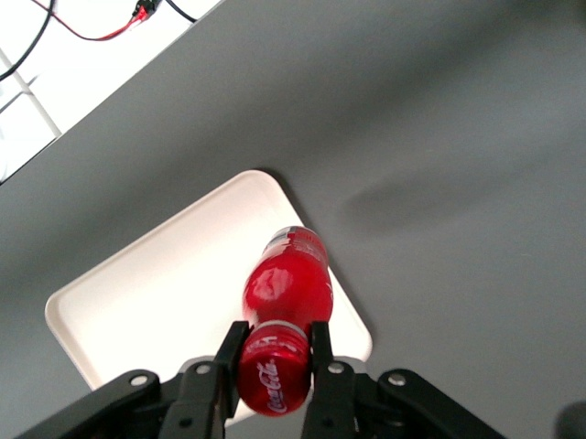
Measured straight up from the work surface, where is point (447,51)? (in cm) 0.0
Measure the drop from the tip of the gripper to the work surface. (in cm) 25.5
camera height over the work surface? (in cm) 39.7
